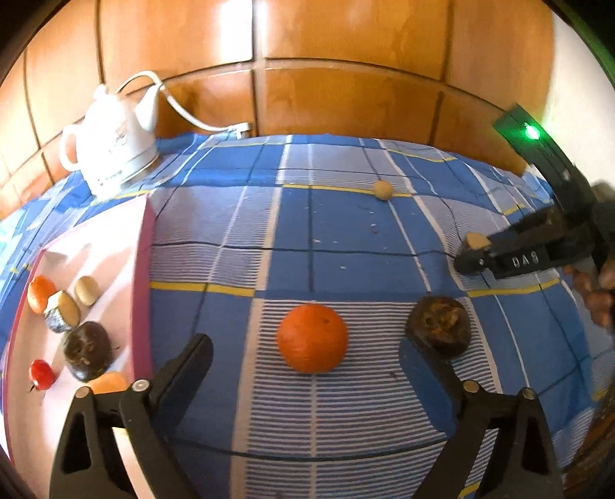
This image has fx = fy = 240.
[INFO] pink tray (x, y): (140,269)
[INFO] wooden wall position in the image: (346,77)
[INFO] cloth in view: YES
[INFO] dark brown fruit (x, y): (438,326)
